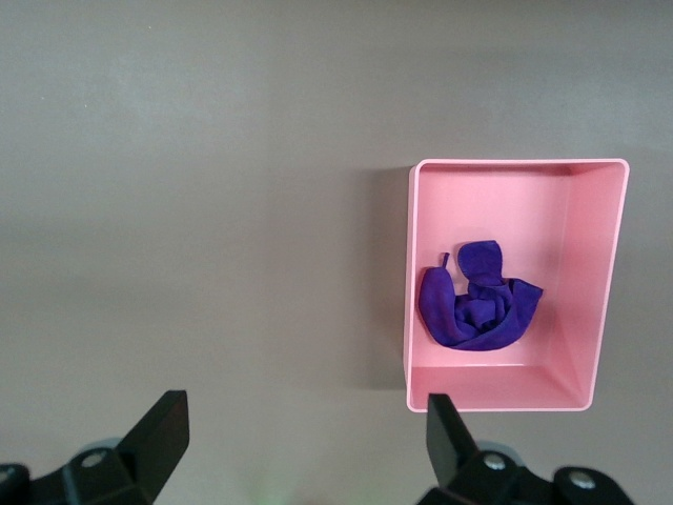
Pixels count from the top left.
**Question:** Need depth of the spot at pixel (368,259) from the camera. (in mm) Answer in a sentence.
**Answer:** The z-distance from the camera to the spot at pixel (368,259) is 585 mm.

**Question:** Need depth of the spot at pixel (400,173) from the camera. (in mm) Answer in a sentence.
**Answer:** The z-distance from the camera to the spot at pixel (400,173) is 556 mm.

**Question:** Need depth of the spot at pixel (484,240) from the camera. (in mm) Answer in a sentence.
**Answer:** The z-distance from the camera to the spot at pixel (484,240) is 575 mm.

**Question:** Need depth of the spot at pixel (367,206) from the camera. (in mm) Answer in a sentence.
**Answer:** The z-distance from the camera to the spot at pixel (367,206) is 567 mm.

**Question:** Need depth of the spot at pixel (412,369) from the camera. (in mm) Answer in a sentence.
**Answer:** The z-distance from the camera to the spot at pixel (412,369) is 617 mm.

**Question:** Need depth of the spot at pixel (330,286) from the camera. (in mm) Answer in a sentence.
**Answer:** The z-distance from the camera to the spot at pixel (330,286) is 594 mm.

